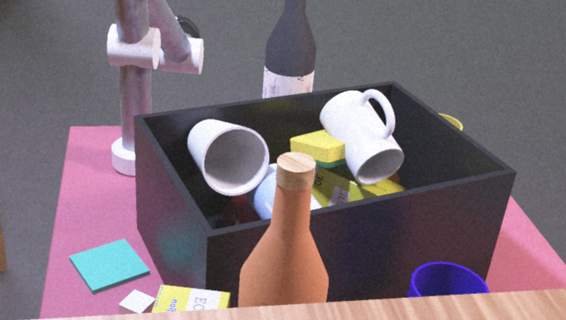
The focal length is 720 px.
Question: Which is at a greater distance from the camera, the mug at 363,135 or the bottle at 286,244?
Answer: the mug

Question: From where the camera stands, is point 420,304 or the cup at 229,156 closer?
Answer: point 420,304

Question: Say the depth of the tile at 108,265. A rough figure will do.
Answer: 88 centimetres

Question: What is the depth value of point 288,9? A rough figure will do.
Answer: 104 centimetres

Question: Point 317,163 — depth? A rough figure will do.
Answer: 90 centimetres

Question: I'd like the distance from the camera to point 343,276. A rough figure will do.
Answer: 80 centimetres

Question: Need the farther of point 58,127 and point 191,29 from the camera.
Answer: point 58,127

